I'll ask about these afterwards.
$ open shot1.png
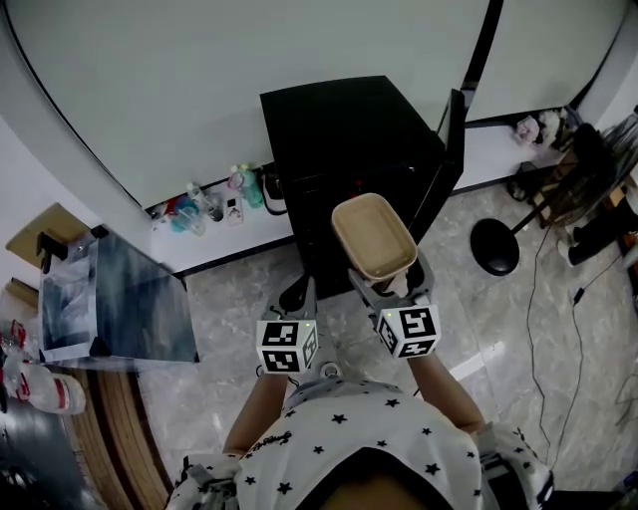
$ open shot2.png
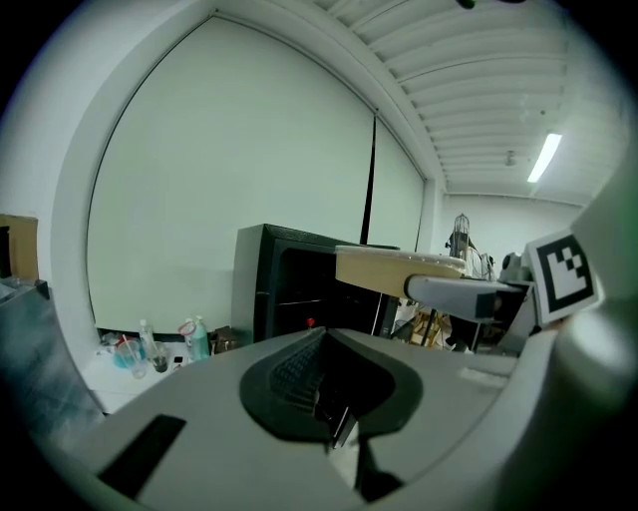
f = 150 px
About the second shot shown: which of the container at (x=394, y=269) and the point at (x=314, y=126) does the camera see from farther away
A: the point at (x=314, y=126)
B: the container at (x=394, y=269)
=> A
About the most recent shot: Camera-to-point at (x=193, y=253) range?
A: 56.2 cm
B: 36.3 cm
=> A
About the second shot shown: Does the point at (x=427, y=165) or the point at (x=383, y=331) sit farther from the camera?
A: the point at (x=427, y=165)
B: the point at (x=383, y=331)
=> A
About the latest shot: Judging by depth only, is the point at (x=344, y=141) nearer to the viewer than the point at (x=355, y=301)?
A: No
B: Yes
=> A
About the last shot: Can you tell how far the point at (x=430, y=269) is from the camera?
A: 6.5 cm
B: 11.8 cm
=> B
